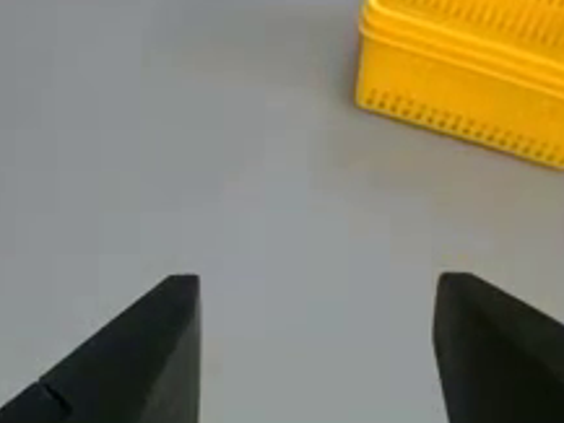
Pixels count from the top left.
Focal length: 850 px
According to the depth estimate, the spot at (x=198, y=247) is 379 mm from the camera.
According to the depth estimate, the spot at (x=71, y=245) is 363 mm from the camera.
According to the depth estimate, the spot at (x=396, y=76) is 440 mm from the camera.
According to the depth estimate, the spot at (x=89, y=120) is 417 mm from the camera.
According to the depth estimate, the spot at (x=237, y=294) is 366 mm from the camera.
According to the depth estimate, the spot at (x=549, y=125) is 444 mm from the camera.
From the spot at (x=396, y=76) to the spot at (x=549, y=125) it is 84 mm.
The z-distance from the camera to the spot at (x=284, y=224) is 400 mm.
